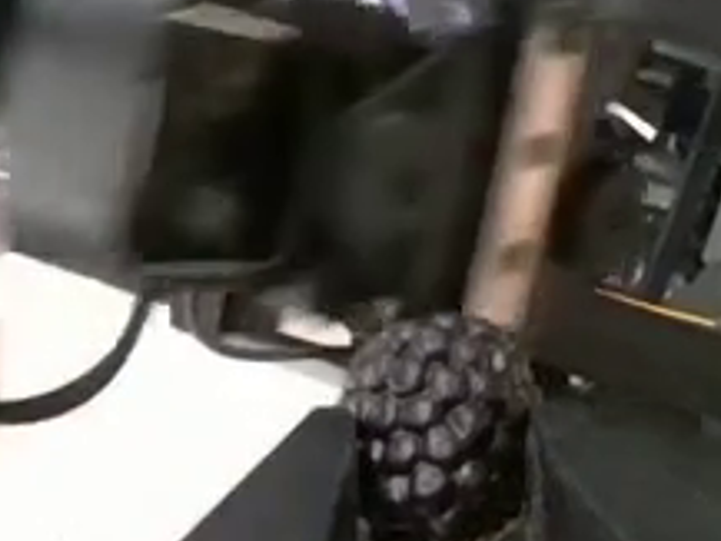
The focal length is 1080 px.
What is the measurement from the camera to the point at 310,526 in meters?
0.078

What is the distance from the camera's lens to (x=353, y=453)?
9.5 centimetres

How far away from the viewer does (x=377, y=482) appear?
104 mm

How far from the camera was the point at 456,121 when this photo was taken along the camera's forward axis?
0.676 ft

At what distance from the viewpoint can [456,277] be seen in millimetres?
205
